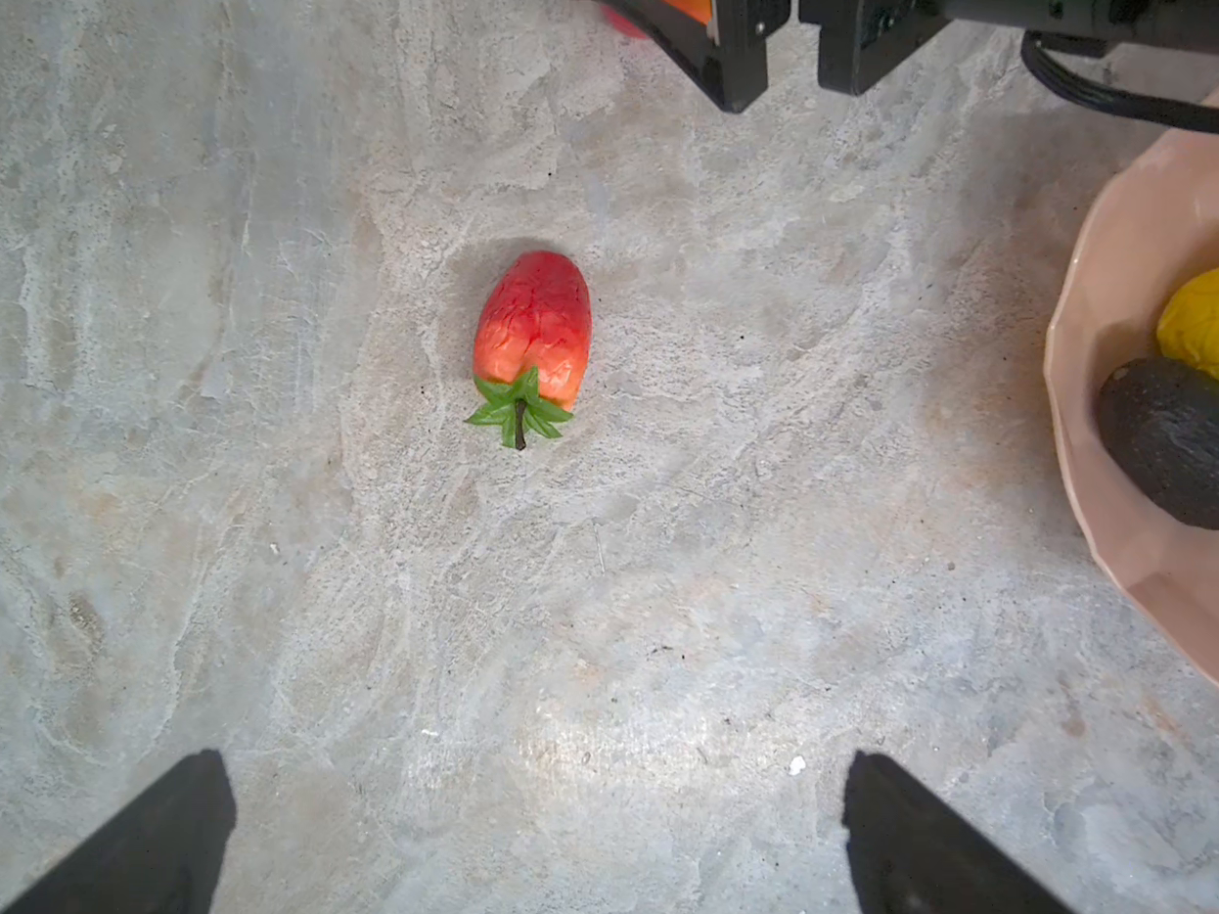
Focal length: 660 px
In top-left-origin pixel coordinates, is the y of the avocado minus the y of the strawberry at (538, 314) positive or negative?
positive
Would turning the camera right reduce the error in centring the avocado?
yes
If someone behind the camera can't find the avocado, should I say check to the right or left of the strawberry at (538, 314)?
right
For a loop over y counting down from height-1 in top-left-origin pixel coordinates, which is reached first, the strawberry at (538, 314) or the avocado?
the avocado
